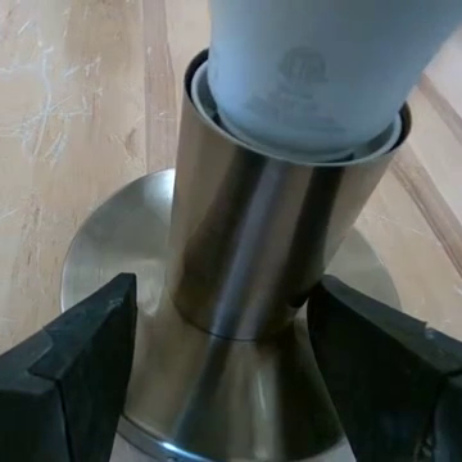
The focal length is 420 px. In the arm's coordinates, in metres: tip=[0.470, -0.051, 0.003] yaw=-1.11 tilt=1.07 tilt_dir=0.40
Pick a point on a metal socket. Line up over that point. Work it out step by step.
Metal socket: at (268, 244)
Going straight down, the gripper lands at: (221, 303)
Error right in the picture: about 0.002 m
Error up in the picture: about -0.007 m, ignoring height (the point only appears above the landing spot because of the viewpoint)
Picture right, in the arm's axes = (cos(yaw), sin(yaw)) = (cos(-1.11), sin(-1.11)) = (0.445, -0.896)
Picture up, in the arm's axes = (-sin(yaw), cos(yaw)) = (0.896, 0.445)
Move = error right * picture right + error up * picture up = 0.002 * (0.445, -0.896) + (-0.007) * (0.896, 0.445) = (-0.005, -0.005) m
Goal = tip + move = (0.470, -0.051) + (-0.005, -0.005) = (0.465, -0.056) m
Distance to move = sqrt((-0.005)^2 + (-0.005)^2) = 0.007 m
Lined up already (within 0.02 m)? 0.007 < 0.02, so yes
